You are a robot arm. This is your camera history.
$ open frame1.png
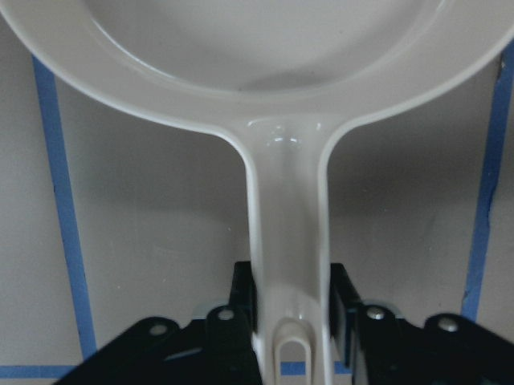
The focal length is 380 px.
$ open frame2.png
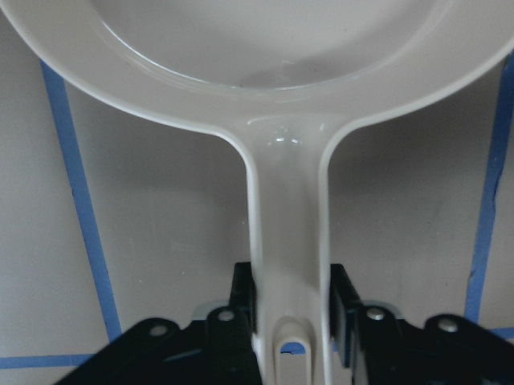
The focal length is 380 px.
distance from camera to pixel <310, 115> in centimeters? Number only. 14.9
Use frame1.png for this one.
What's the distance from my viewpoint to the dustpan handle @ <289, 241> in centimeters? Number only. 16.4
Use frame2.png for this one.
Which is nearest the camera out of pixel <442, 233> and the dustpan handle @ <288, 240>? dustpan handle @ <288, 240>
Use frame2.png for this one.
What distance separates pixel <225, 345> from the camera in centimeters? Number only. 8.7
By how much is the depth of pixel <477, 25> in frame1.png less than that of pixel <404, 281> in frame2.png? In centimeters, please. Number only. 8.6
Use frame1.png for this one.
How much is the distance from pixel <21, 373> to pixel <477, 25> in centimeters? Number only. 31.4
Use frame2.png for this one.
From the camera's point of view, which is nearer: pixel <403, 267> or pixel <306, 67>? pixel <306, 67>
